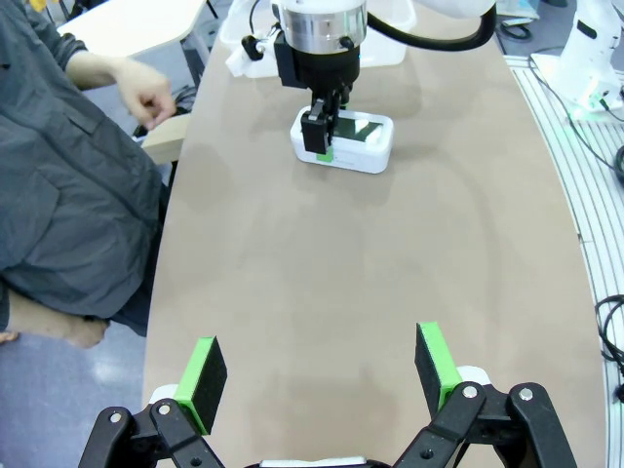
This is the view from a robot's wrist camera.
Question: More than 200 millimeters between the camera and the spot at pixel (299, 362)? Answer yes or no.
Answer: Yes

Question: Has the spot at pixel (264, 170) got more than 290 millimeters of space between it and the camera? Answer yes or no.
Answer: Yes

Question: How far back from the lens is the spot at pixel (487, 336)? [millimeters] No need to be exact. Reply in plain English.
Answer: About 372 millimeters.

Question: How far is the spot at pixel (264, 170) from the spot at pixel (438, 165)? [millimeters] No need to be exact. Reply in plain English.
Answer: Somewhere around 252 millimeters.

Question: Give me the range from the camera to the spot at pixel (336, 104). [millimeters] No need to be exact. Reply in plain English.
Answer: Maybe 395 millimeters.

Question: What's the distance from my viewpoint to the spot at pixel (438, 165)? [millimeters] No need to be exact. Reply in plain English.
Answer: Its depth is about 476 millimeters.

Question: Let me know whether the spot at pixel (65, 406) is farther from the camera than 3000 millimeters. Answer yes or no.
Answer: No

